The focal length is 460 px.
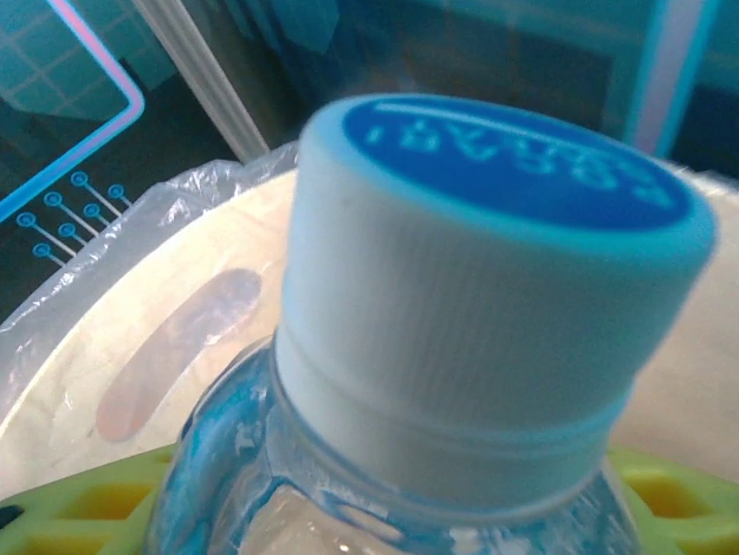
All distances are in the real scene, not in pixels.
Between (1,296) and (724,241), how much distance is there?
2.254ft

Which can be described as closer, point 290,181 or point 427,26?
point 290,181

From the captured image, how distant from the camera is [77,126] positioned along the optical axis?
1.668 feet

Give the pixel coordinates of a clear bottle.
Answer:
(227, 468)

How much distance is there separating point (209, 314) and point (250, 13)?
0.952 feet

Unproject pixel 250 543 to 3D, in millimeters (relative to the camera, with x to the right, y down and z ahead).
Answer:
(-16, 35, 60)

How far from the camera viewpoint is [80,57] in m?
0.478

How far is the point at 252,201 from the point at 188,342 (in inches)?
2.66

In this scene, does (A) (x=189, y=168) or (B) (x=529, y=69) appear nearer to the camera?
(B) (x=529, y=69)

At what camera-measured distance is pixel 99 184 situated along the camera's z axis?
21.87 inches

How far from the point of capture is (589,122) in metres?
0.193

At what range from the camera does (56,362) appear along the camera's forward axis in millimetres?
157

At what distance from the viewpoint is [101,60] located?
0.491m

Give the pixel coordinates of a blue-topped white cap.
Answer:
(487, 302)

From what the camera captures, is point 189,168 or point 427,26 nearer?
point 427,26

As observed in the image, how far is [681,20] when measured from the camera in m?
0.139

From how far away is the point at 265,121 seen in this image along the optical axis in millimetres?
562

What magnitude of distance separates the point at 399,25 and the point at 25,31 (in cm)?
40.8

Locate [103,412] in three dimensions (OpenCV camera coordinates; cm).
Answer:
(-10.1, 5.1, 17.4)
